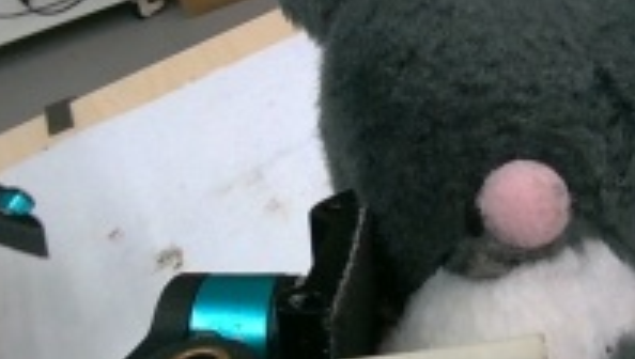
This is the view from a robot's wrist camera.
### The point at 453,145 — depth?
Approximately 78 millimetres.

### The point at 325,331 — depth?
Approximately 73 millimetres.

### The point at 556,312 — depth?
Approximately 72 millimetres.

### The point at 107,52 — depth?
Approximately 1998 millimetres.

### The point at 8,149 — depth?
Approximately 625 millimetres.

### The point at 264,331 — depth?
Approximately 80 millimetres.

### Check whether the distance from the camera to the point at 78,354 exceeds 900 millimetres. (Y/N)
N.

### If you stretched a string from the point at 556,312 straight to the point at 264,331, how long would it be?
Approximately 33 millimetres.

